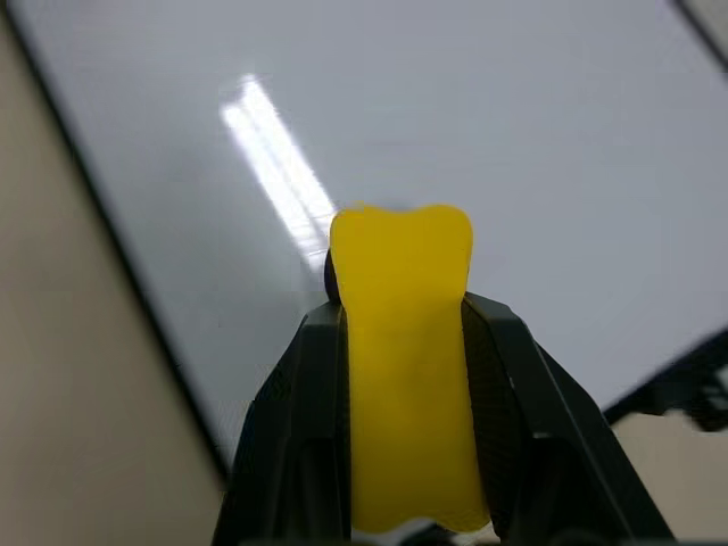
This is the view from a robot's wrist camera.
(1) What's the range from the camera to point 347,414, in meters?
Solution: 0.074
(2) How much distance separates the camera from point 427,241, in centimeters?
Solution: 9.8
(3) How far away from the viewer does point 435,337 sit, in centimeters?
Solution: 8.9
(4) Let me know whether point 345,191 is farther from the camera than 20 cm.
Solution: No
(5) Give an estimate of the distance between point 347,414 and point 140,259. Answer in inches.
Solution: 2.5
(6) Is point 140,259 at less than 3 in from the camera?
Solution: No
